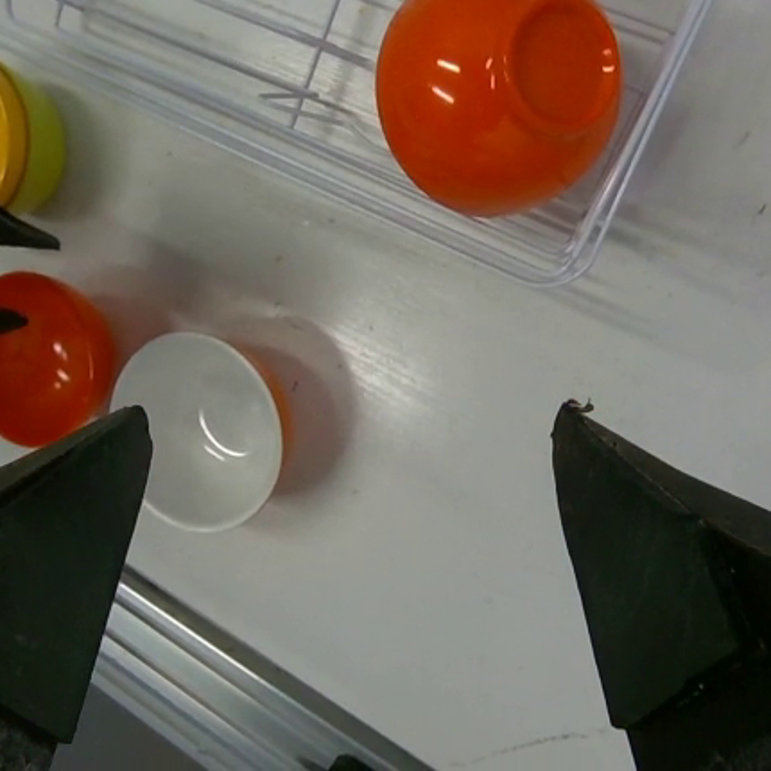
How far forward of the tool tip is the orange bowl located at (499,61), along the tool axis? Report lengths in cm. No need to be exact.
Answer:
17 centimeters.
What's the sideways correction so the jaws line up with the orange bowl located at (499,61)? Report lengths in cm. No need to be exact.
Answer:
Right 5 centimeters.
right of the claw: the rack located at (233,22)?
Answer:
No.
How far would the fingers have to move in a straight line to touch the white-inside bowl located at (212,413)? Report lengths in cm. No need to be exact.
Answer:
33 centimeters.
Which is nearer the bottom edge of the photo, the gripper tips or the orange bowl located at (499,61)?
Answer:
The gripper tips.
